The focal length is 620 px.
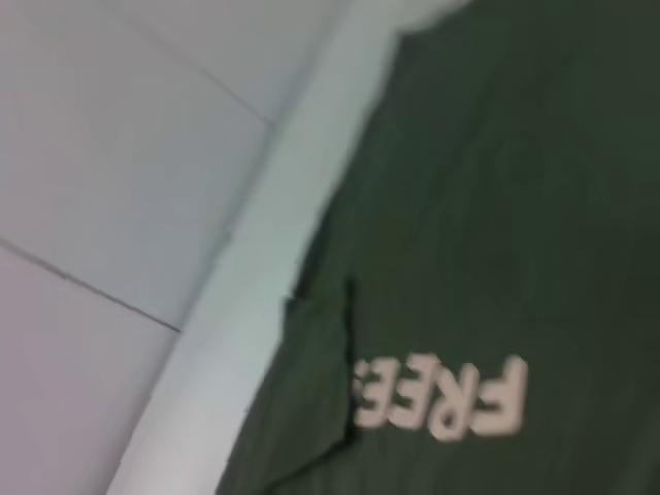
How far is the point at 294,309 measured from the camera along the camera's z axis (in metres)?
0.643

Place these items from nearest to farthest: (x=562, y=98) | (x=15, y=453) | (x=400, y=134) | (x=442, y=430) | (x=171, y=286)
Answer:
(x=442, y=430)
(x=562, y=98)
(x=400, y=134)
(x=15, y=453)
(x=171, y=286)

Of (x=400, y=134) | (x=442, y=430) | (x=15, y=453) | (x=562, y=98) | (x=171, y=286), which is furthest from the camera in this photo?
(x=171, y=286)

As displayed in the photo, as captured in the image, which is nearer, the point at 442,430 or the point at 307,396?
the point at 442,430

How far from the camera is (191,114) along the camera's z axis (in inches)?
39.37

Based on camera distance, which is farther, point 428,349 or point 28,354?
point 28,354

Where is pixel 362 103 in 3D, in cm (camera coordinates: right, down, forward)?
(3.5, -19.5, 83.3)

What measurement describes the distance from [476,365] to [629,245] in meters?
0.117

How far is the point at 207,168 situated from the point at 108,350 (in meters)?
0.317

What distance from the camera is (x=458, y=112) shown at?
60.4 centimetres

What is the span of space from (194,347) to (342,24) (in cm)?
63.7

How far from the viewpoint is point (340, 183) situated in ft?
2.417

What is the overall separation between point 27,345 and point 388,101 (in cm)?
57.1

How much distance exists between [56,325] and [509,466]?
2.306ft

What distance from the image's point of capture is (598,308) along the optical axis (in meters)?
0.351

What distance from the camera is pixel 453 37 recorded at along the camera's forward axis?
28.28 inches

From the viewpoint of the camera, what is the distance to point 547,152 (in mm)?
464

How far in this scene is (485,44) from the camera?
2.103 ft

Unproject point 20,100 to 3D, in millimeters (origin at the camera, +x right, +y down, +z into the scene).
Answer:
(-433, -204, 864)

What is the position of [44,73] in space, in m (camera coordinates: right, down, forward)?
(-0.408, -0.247, 0.885)

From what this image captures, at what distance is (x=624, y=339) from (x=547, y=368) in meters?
0.047

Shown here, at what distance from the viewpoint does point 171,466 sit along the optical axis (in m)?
0.712
